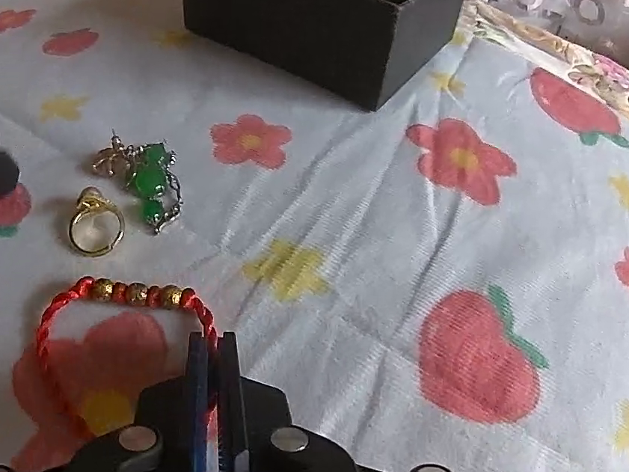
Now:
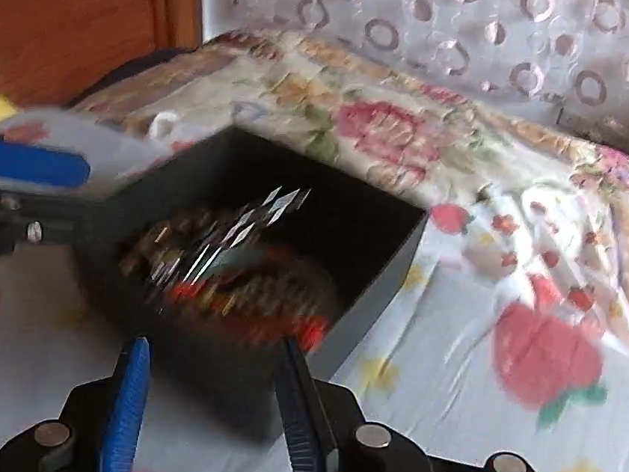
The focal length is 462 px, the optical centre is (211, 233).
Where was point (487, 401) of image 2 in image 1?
[536, 116]
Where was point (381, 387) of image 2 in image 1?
[452, 90]
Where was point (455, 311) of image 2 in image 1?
[496, 62]
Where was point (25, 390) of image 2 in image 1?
[141, 81]
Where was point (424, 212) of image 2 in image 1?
out of view
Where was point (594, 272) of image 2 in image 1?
hidden
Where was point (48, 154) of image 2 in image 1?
moved
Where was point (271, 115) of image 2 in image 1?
out of view
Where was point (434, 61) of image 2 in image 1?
out of view
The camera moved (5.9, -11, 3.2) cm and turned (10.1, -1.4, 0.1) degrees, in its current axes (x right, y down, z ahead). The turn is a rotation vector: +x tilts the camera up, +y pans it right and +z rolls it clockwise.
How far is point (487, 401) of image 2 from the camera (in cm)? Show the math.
Same point in image 1: (536, 116)
Lens distortion: too large to triangulate
Depth by eye ≈ 18.2 cm
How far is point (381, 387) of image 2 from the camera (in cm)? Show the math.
Same point in image 1: (452, 90)
Lens distortion: too large to triangulate
Depth by eye ≈ 19.5 cm
